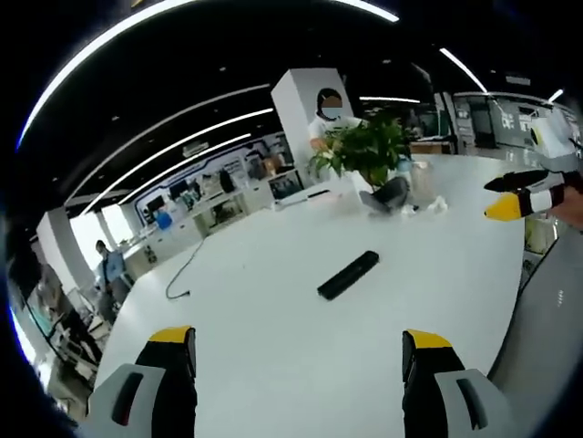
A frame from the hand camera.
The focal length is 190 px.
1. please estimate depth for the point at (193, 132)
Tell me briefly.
About 3.389 m from the camera.
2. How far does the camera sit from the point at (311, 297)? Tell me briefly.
0.361 m, roughly.
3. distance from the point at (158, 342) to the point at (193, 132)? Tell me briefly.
About 4.720 m apart.
